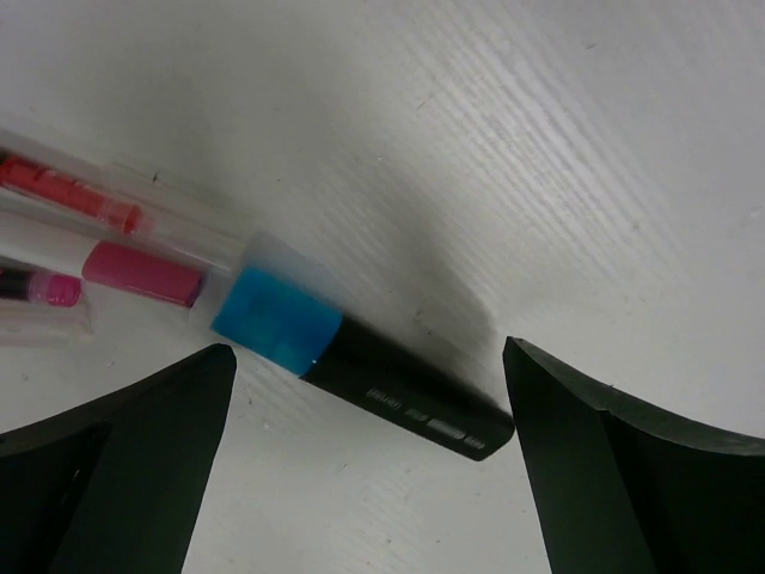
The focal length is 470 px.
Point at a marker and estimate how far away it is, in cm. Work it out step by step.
Pixel: (110, 263)
Opposite edges: (92, 280), (103, 241)
Apparent size = sqrt((103 - 92)^2 + (280 - 241)^2) = 41 px
Real size ≈ 1.2 cm
Depth = focal length * real size / apparent size = 470 * 1.2 / 41 = 13.8 cm
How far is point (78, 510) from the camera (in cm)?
7.5
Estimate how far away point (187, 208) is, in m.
0.14
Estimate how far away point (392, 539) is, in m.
0.20
